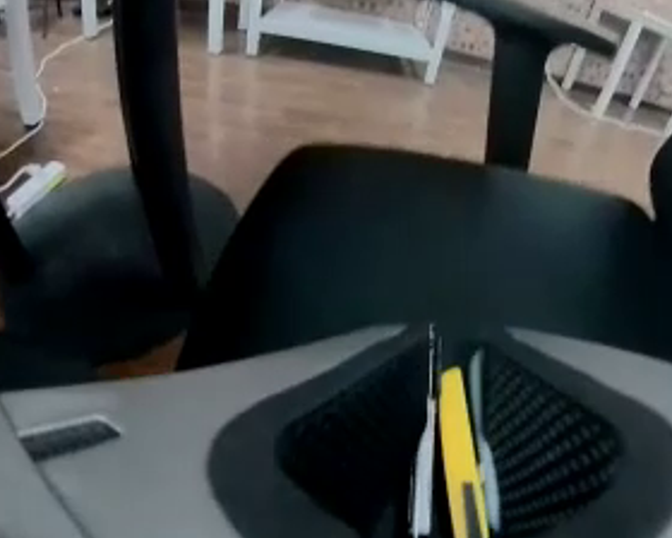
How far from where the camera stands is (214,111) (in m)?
1.327

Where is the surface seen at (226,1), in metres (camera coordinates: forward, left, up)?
(1.961, 0.821, 1.599)

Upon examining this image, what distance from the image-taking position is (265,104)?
139.7 centimetres

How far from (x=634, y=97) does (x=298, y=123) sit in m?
2.499

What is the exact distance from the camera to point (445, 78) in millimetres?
1775

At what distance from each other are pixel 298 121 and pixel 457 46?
143.7cm

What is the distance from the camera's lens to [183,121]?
1.278 meters

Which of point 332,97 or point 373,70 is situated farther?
point 373,70

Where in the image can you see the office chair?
(394, 212)

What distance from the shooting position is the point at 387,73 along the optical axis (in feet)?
5.650

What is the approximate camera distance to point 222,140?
4.014ft

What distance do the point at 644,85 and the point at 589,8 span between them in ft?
2.555

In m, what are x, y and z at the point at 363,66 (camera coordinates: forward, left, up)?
(1.744, -0.098, 1.062)

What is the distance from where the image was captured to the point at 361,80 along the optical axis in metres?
1.619

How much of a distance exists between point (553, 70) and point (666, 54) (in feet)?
3.211

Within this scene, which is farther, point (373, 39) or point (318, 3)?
point (318, 3)

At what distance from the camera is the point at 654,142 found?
1.582 meters
